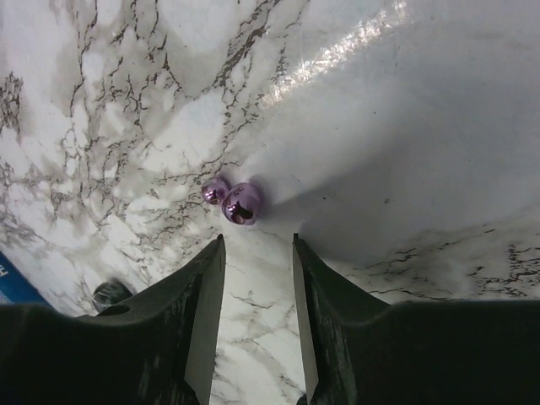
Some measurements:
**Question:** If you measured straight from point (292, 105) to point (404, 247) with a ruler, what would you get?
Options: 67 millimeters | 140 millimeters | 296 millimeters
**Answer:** 67 millimeters

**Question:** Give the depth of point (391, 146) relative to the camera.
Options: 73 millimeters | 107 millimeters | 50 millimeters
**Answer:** 107 millimeters

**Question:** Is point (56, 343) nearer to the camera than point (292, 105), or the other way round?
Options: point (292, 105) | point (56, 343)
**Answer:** point (56, 343)

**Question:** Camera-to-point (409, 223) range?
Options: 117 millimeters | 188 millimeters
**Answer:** 117 millimeters

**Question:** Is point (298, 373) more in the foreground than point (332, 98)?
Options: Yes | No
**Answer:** No

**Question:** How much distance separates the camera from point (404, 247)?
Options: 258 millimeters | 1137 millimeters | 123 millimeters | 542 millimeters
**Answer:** 123 millimeters

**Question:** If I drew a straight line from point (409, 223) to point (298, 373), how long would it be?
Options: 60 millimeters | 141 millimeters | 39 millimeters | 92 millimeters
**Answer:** 141 millimeters

